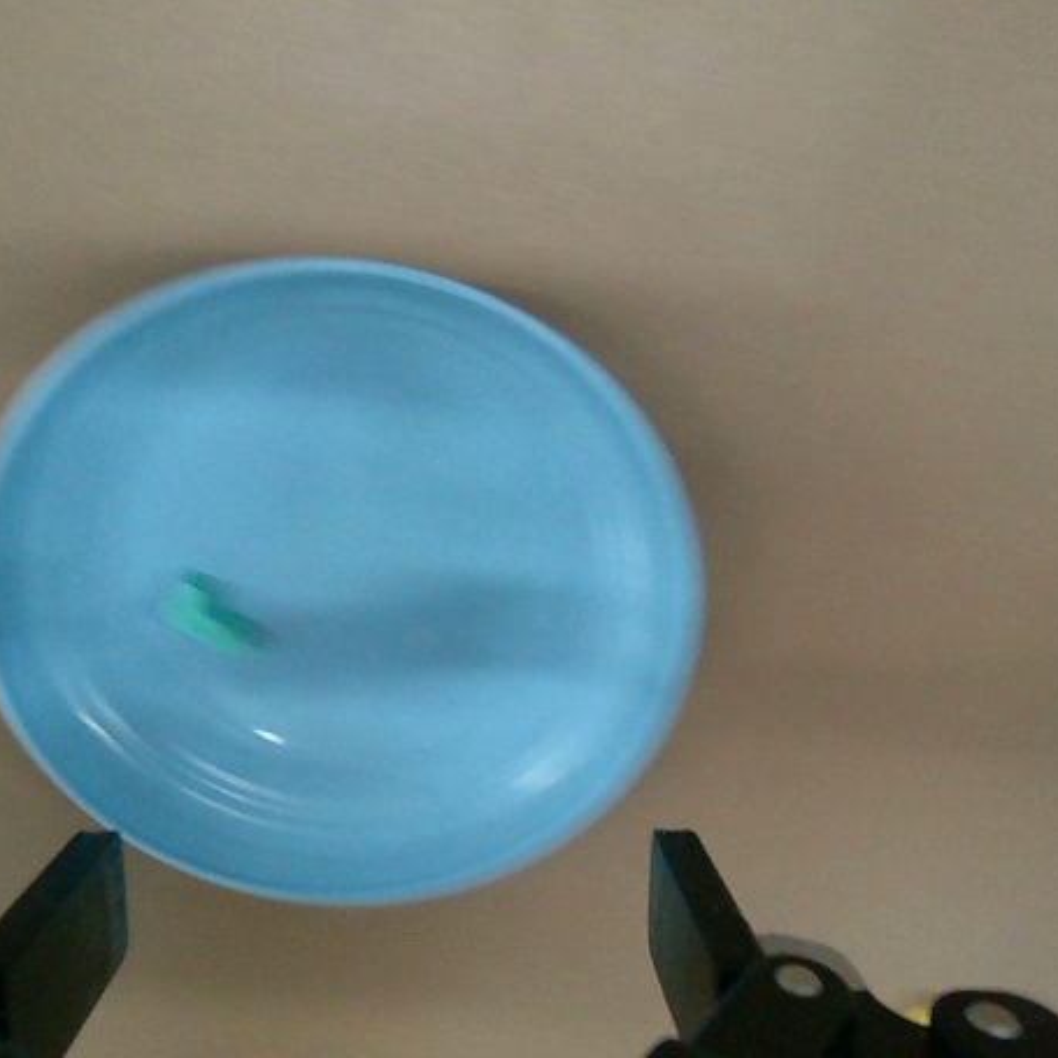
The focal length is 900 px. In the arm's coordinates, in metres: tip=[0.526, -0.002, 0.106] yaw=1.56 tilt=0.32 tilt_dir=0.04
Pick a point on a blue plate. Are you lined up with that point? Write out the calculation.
Blue plate: pixel (333, 580)
Going straight down, the gripper lands at: (403, 576)
Gap right in the image: about -0.020 m
Gap up in the image: about -0.001 m
Image right, in the arm's axes = (cos(yaw), sin(yaw)) = (cos(1.56), sin(1.56)) = (0.011, 1.000)
Image up, in the arm's axes = (-sin(yaw), cos(yaw)) = (-1.000, 0.011)
Move = gap right * image right + gap up * image up = -0.020 * (0.011, 1.000) + (-0.001) * (-1.000, 0.011) = (0.001, -0.020) m
Target = tip + move = (0.526, -0.002) + (0.001, -0.020) = (0.527, -0.022) m
Distance to move = sqrt(0.001^2 + (-0.020)^2) = 0.02002 m
Lined up (within 0.02 m)? 0.02002 >= 0.02, so no
